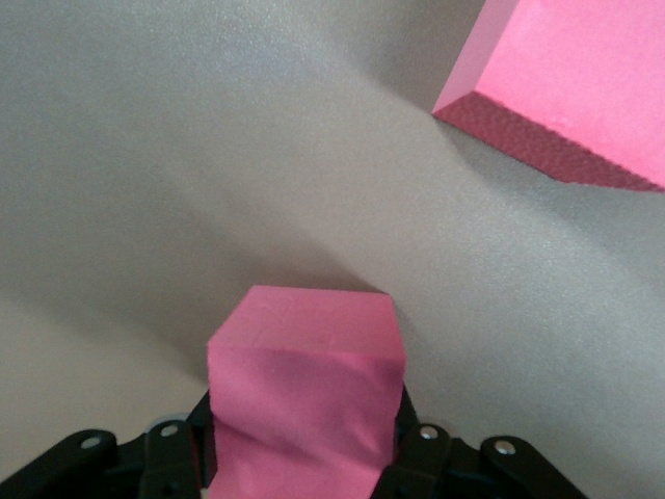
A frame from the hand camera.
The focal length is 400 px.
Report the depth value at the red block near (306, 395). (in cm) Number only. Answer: 12.0
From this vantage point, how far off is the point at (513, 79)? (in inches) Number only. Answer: 3.9
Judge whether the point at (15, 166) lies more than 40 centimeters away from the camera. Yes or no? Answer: No.
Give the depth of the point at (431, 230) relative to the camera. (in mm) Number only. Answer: 167
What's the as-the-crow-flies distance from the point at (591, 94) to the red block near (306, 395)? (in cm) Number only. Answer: 11.1
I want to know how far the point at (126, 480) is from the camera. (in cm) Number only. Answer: 10.3
